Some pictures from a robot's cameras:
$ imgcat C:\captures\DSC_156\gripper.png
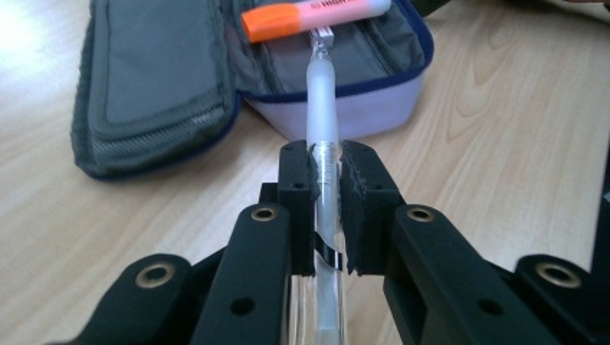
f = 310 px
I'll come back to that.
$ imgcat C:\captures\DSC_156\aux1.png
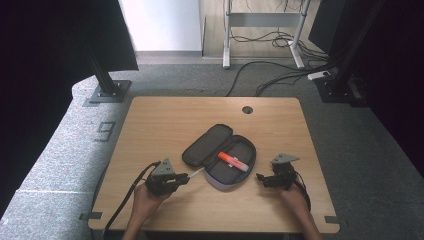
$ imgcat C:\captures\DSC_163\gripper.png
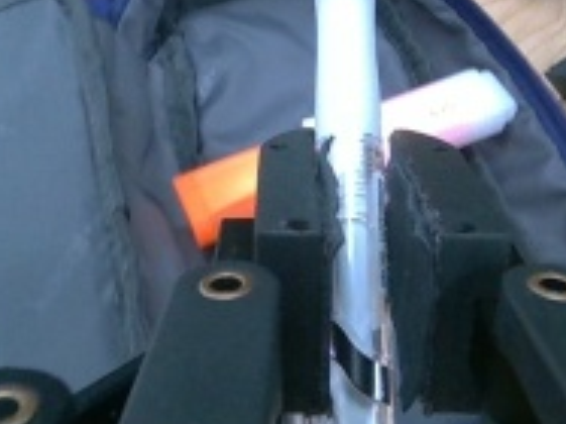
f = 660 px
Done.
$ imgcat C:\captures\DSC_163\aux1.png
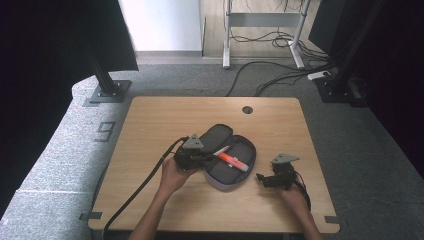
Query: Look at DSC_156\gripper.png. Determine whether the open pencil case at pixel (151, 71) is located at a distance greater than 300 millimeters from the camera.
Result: No
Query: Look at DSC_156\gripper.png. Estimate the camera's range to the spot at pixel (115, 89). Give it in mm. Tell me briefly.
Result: It's roughly 194 millimeters from the lens.
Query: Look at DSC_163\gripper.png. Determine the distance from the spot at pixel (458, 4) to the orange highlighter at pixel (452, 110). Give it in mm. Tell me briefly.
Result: Somewhere around 52 millimeters.
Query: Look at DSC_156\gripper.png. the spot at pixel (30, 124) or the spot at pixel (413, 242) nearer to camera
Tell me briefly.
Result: It looks like the spot at pixel (413, 242) is nearer.
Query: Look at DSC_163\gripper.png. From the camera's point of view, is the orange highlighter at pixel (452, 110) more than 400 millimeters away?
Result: No
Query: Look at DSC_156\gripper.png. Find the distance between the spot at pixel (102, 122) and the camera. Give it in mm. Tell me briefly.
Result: It's roughly 180 millimeters from the lens.
